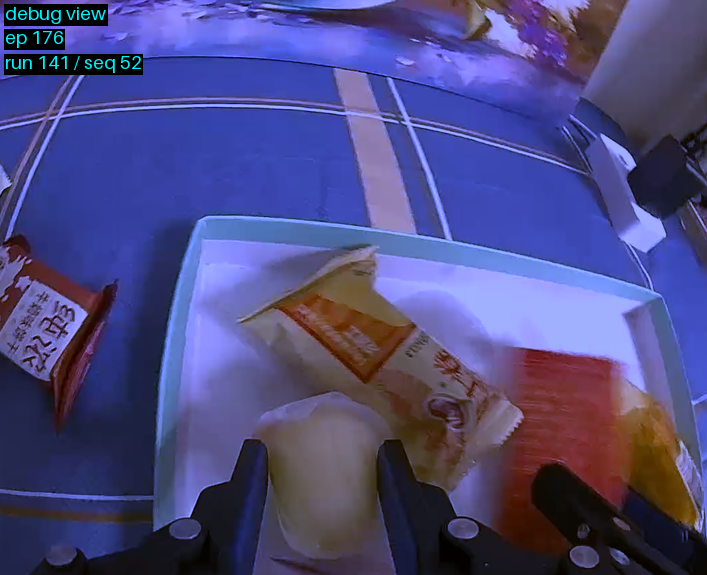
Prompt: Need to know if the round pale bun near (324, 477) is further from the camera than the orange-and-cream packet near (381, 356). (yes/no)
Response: no

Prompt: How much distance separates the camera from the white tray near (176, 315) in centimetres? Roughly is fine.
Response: 13 cm

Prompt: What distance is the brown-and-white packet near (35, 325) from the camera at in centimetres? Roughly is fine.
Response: 12 cm

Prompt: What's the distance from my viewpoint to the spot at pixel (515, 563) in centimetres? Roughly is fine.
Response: 6 cm

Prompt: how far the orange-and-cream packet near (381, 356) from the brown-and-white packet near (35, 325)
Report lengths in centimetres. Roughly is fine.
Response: 13 cm

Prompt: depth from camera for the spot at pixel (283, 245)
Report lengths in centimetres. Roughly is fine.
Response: 17 cm

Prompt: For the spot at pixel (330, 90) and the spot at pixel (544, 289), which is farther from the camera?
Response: the spot at pixel (330, 90)

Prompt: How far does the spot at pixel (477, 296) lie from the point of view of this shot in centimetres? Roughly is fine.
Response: 21 cm

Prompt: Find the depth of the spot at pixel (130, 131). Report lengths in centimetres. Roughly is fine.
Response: 21 cm

